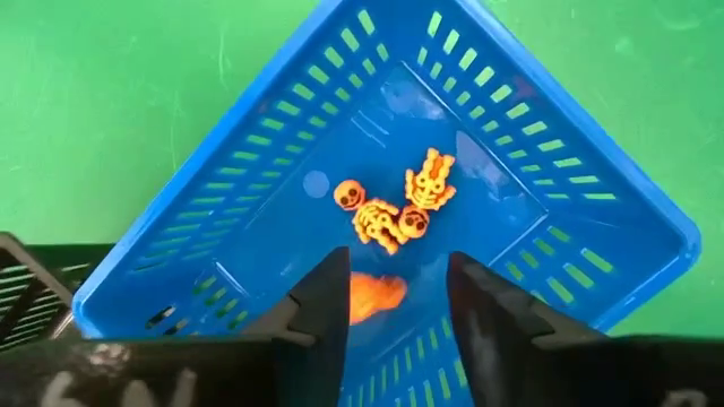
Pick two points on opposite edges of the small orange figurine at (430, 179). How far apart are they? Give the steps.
Physical size ≈ 2.3 cm
Edge pixels: (430, 148), (430, 209)
Apparent size = 209 - 148 = 61 px
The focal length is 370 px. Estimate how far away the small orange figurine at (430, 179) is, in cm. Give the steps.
Distance = focal length * physical size / apparent size = 370 * 2.3 / 61 = 14.0 cm
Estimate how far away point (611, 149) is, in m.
0.09
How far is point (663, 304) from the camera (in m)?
0.13
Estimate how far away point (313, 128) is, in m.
0.13
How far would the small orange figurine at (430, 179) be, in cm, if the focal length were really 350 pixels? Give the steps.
Distance = focal length * physical size / apparent size = 350 * 2.3 / 61 = 13.2 cm
